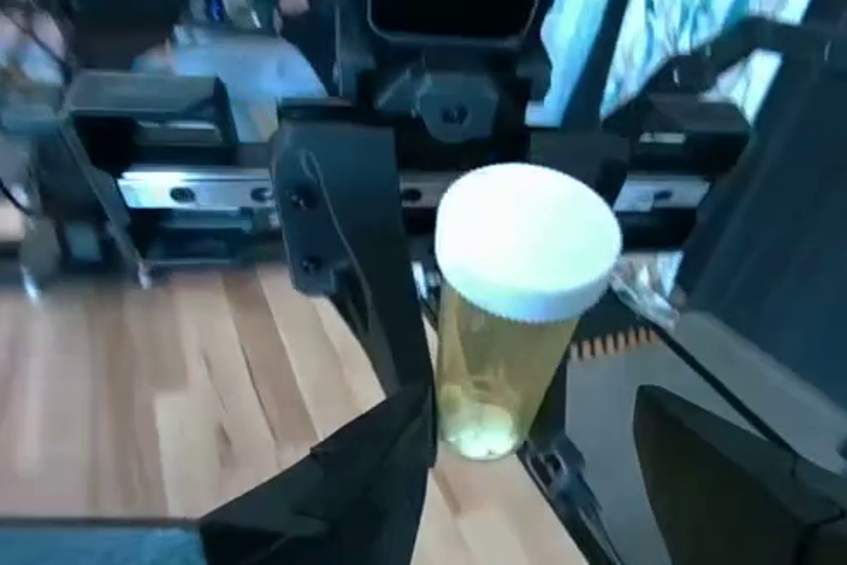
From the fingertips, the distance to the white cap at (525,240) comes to 4.2cm.
